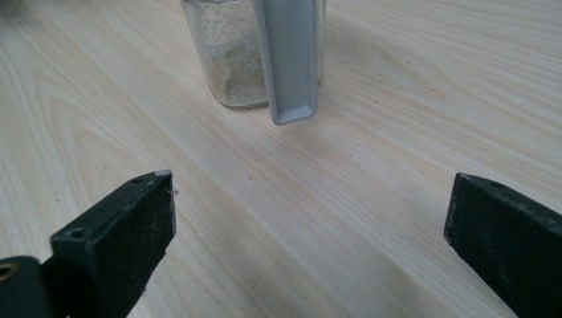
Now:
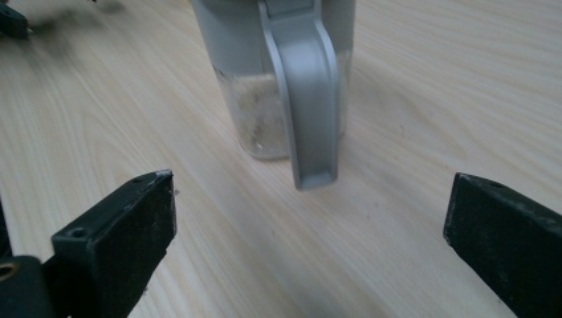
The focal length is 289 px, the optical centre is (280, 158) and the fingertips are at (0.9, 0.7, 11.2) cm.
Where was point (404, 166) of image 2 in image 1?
[384, 108]
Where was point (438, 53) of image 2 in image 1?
[410, 10]
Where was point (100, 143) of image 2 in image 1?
[55, 102]
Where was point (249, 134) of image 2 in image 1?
[222, 84]
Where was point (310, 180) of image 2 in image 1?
[289, 115]
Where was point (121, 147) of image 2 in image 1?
[80, 105]
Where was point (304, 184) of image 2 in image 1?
[282, 120]
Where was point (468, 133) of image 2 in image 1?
[445, 77]
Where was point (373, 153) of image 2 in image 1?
[351, 98]
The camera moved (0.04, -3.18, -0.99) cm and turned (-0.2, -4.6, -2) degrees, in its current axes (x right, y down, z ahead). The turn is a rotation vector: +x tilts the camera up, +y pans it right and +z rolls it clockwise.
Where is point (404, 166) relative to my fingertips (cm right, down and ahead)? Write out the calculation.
In image 1: (384, 108)
Lens distortion: small
With the camera's turn undone = (384, 108) rotated by (0.2, 4.6, 2) degrees = (413, 109)
Shift in y = 109 - 166 = -57 px
Pixels from centre = 109 - 158 = -49 px
Depth = (focal length * move down - pixels from centre * move ahead) / shift = (289 * (-3.18) - (-49) * (-0.99)) / (-57) = (-919.02 - 48.51) / (-57) = -967.53 / (-57) = 17.0 cm
Right of the camera = (x - centre x) * depth / focal length = (404 - 280) * 17.0 / 289 = 7.3 cm
Down from the camera = (y - centre y) * depth / focal length = (166 - 158) * 17.0 / 289 = 0.5 cm
From the fingertips = (right, down, depth) - fingertips = (7.3, 0.5, 17.0) - (0.9, 0.7, 11.2) = (6.4, -0.2, 5.8) cm
Between the fingers? no
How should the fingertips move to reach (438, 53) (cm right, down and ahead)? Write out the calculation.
In image 1: (410, 10)
Lens distortion: small
With the camera's turn undone = (410, 10) rotated by (0.2, 4.6, 2) degrees = (445, 8)
Shift in y = 8 - 53 = -45 px
Pixels from centre = 8 - 158 = -150 px
Depth = (focal length * move down - pixels from centre * move ahead) / shift = (289 * (-3.18) - (-150) * (-0.99)) / (-45) = (-919.02 - 148.5) / (-45) = -1067.52 / (-45) = 23.7 cm
Right of the camera = (x - centre x) * depth / focal length = (438 - 280) * 23.7 / 289 = 13.0 cm
Down from the camera = (y - centre y) * depth / focal length = (53 - 158) * 23.7 / 289 = -8.6 cm
From the fingertips = (right, down, depth) - fingertips = (13.0, -8.6, 23.7) - (0.9, 0.7, 11.2) = (12.1, -9.3, 12.5) cm
Between the fingers? no
